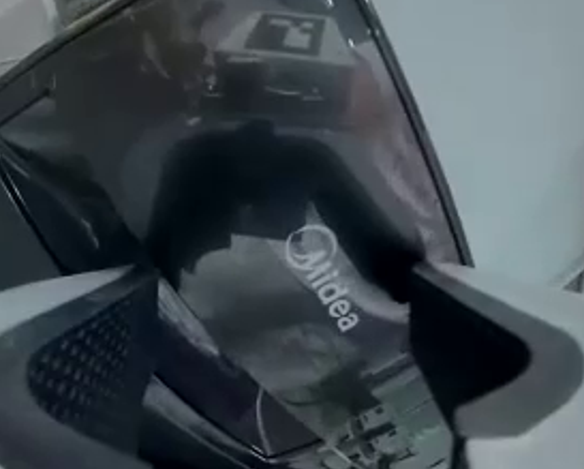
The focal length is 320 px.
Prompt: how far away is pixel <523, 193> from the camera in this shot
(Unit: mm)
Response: 1197 mm

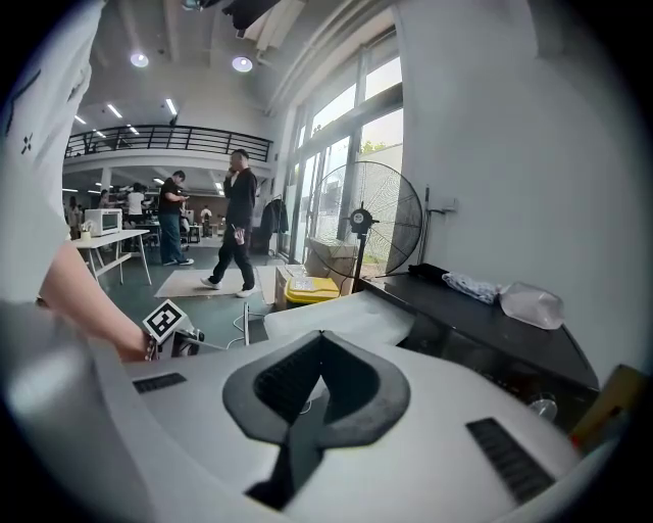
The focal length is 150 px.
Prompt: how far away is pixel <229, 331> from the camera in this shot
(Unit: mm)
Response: 1262 mm

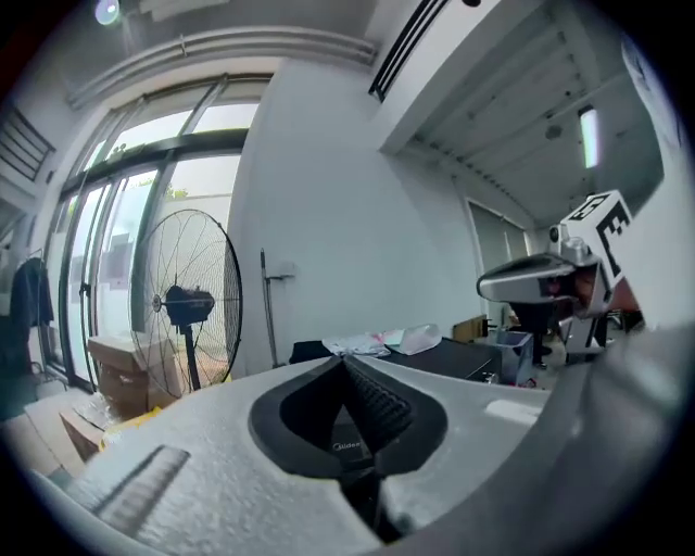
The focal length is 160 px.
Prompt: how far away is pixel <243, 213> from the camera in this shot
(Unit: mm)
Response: 918 mm

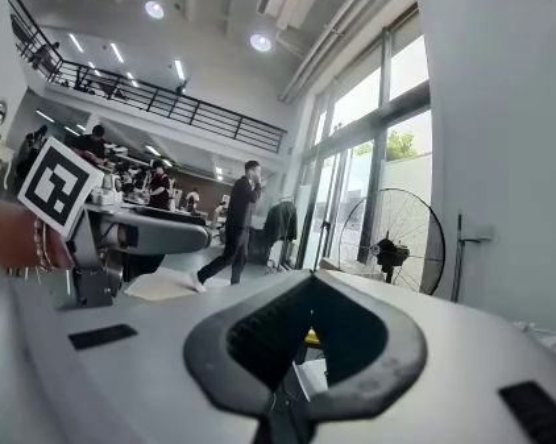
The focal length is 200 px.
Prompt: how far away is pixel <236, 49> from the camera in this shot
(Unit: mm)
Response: 4797 mm

